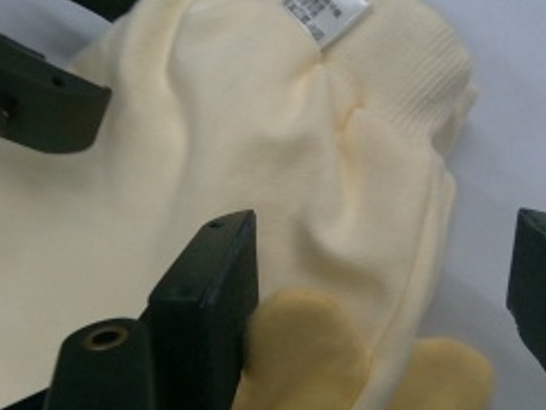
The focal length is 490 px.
The camera is separated from the care label at column 326, row 3 by 121 millimetres.
Judging by eye, pixel column 154, row 30 is 143 millimetres from the camera.
The photo places pixel column 466, row 166 at a depth of 148 millimetres.
Judging by eye, pixel column 70, row 90 is 132 millimetres from the camera.
The vector from pixel column 203, row 248 to the care label at column 326, row 3 has a length of 76 millimetres.
The camera sees pixel column 239, row 270 at a depth of 77 millimetres.
In camera coordinates, pixel column 237, row 228 has a depth of 83 millimetres.
Seen from the camera, pixel column 366, row 143 lies at a depth of 92 millimetres.
